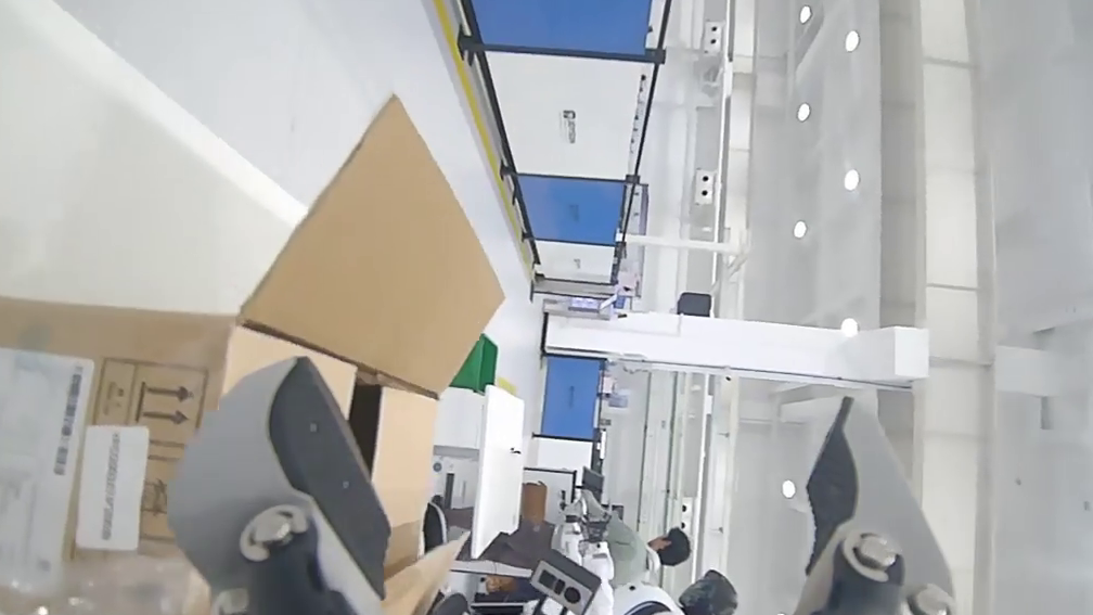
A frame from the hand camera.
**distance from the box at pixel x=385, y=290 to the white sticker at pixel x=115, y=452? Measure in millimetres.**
Around 160mm.

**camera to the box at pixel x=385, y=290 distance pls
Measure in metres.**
Around 0.317m.

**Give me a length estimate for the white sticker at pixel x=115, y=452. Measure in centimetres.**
Around 4.7cm.

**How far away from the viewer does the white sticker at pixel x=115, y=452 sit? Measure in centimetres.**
Around 19.5cm.

